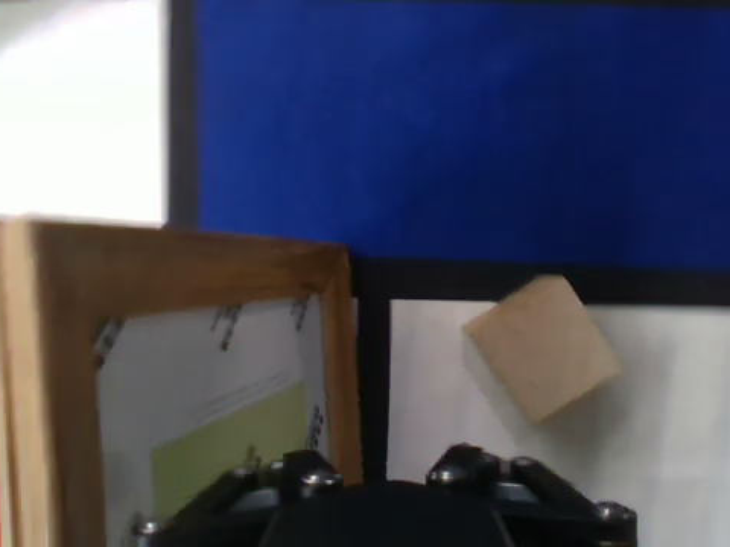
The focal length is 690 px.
Prompt: depth from camera for the point at x=158, y=432
Answer in millimetres. Reply in plain English.
Response: It's roughly 230 mm from the lens.

Prompt: Which of the point at x=17, y=249 and the point at x=130, y=240 is the camera farther from? Reply in plain English.
Response: The farther one is the point at x=130, y=240.

Prompt: Please identify which of the point at x=659, y=499 and the point at x=228, y=324 is nearest the camera. Reply in plain English.
Response: The point at x=228, y=324.

Prompt: Work out how far the point at x=677, y=52 is from the camera's viewpoint. Answer in millimetres. Reply in plain English.
Response: That's 418 mm.

Prompt: I need to know: is the point at x=671, y=462 over 200 mm from the camera? True or false?
Response: True

